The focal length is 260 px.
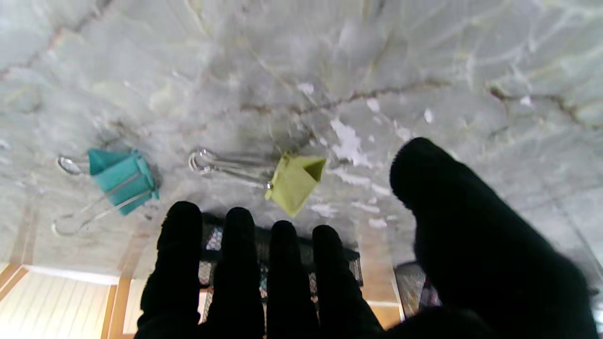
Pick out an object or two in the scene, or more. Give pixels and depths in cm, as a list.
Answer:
- marble table (424,57): 10.8 cm

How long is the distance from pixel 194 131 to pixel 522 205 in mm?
282

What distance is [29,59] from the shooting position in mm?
104

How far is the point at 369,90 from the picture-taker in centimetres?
12.2

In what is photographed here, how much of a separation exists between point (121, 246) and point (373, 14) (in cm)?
33.7

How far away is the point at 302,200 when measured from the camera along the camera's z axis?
0.168 meters

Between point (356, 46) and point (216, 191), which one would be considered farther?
point (216, 191)

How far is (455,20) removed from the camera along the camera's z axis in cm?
9.6

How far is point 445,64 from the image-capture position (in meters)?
0.111

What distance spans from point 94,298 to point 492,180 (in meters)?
0.523

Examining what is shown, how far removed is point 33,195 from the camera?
0.639 feet

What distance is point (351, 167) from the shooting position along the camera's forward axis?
0.174 m

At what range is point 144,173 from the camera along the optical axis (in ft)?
0.536

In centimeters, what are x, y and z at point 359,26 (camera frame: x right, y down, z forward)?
(2.4, -5.5, 9.7)

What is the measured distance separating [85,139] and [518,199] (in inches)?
12.85

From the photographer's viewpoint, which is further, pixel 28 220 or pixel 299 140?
pixel 28 220

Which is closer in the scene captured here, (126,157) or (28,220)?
(126,157)

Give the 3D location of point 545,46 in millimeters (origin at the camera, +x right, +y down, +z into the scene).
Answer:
(105, -52, 105)
